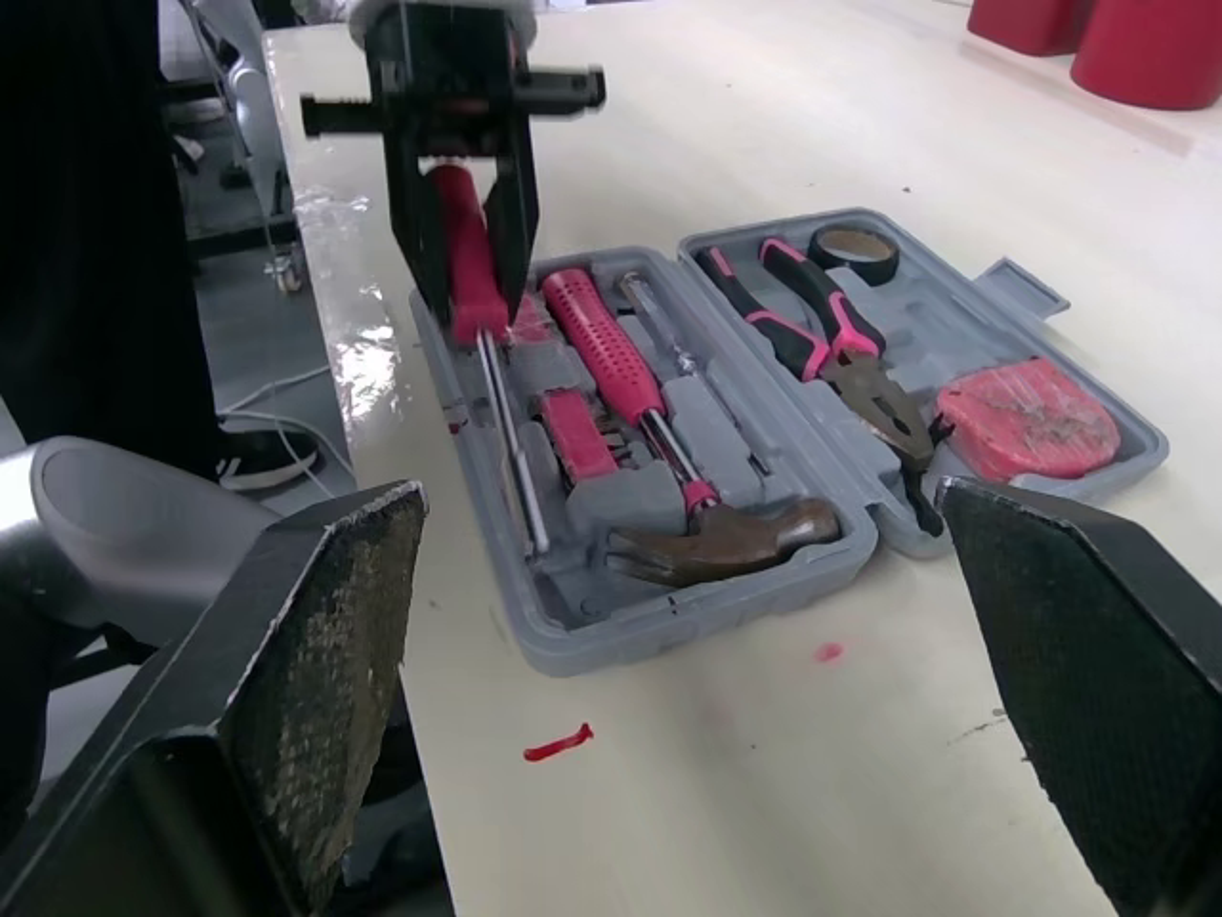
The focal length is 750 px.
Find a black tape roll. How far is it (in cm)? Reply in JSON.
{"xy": [860, 249], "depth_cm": 36.3}
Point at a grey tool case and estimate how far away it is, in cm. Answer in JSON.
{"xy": [770, 438], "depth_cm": 27.0}
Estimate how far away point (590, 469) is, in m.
0.255
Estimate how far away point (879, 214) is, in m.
0.380
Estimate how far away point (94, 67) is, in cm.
73.7
